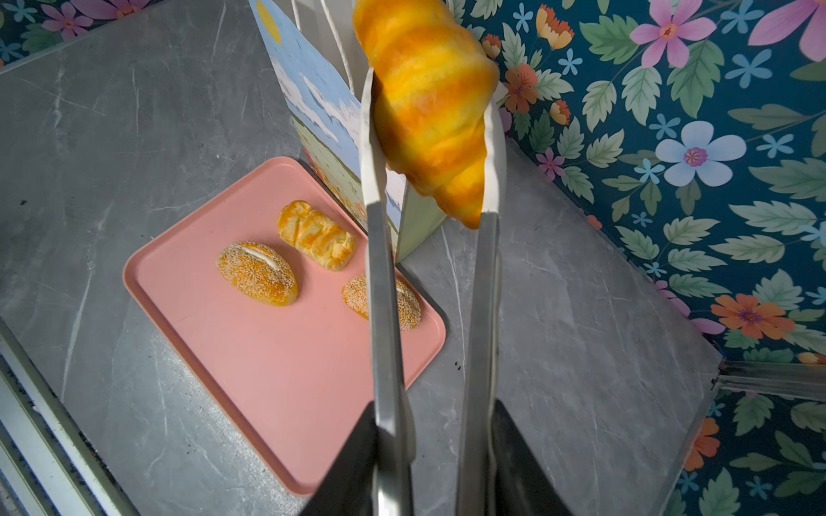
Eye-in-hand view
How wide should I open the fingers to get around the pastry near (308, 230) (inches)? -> 2.3 inches
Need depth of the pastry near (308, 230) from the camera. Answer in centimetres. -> 40.1 centimetres
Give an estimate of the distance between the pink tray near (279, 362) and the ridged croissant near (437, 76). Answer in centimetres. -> 40.7 centimetres
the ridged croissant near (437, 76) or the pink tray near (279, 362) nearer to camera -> the ridged croissant
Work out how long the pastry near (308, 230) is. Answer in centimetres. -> 11.3 centimetres
